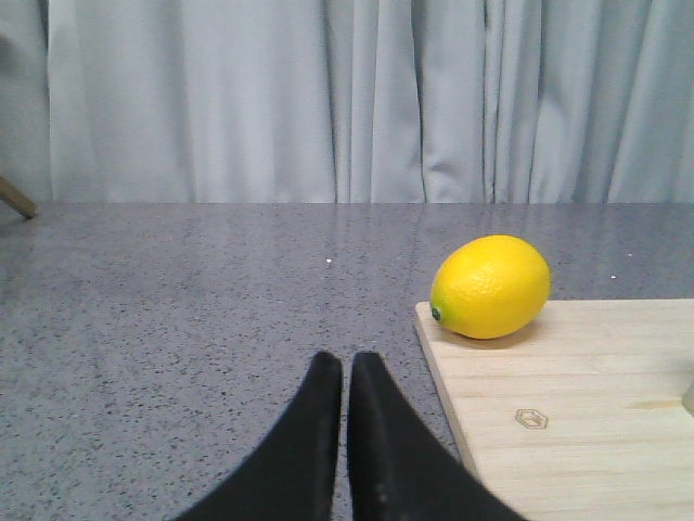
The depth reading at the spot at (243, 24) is 25.8 inches.
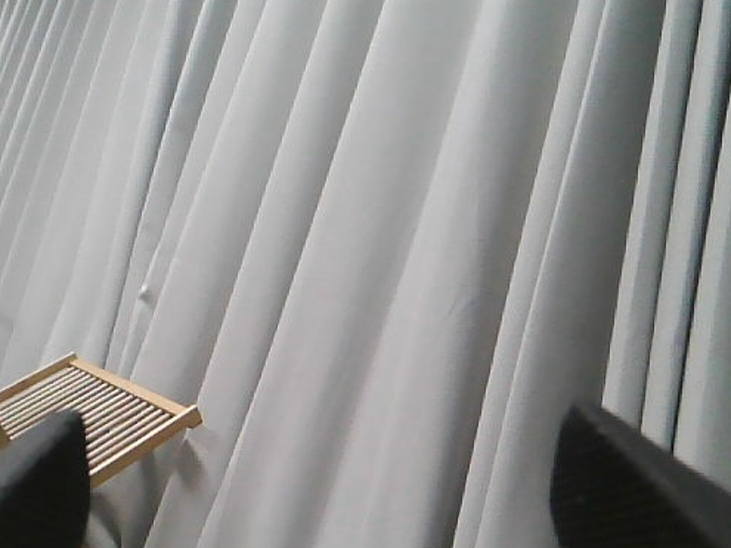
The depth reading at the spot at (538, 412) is 25.7 inches.
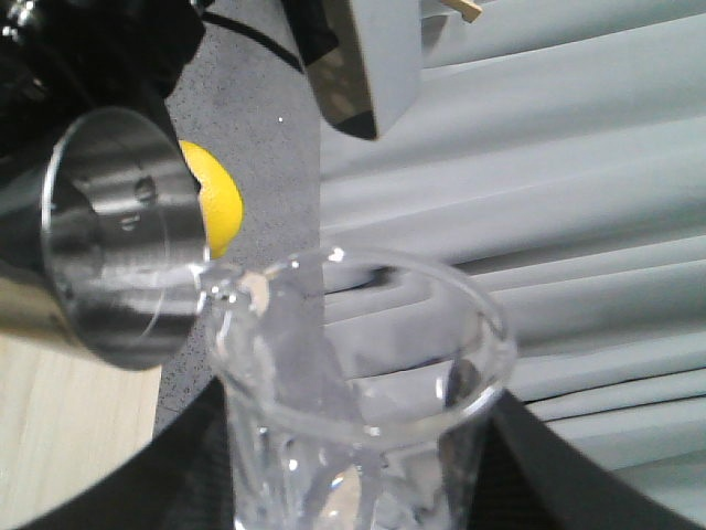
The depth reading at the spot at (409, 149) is 31.9 inches.
